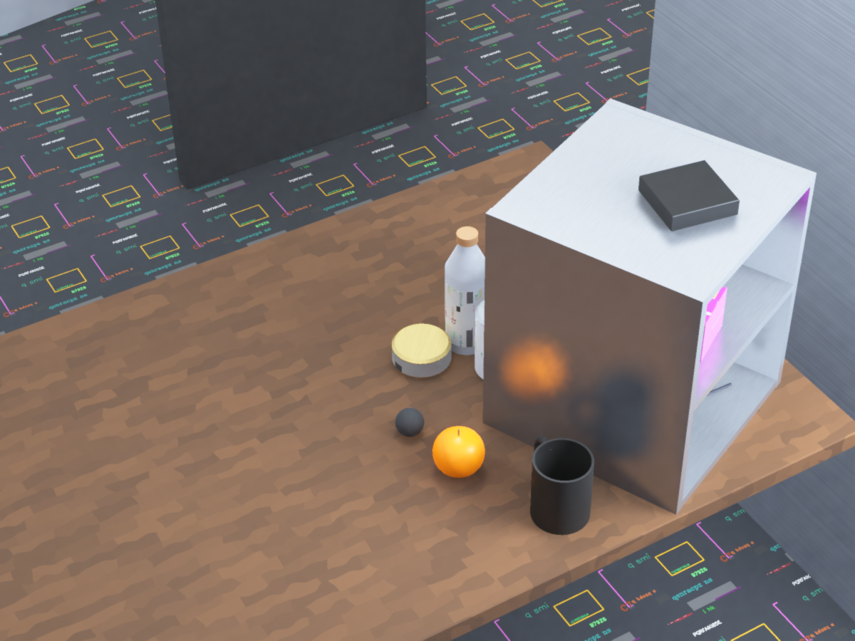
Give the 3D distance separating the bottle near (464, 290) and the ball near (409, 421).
Around 0.21m, point to point.
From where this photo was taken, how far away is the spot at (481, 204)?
Maybe 2.72m.
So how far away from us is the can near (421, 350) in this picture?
It's 2.40m away.
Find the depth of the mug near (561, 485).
The camera is 2.12m from the mug near (561, 485).
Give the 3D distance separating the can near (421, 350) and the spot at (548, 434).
~0.24m
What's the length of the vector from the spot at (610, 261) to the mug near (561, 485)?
I'd say 0.30m.
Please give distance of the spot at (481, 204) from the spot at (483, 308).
roughly 0.40m
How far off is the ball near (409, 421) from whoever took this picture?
About 2.30m.
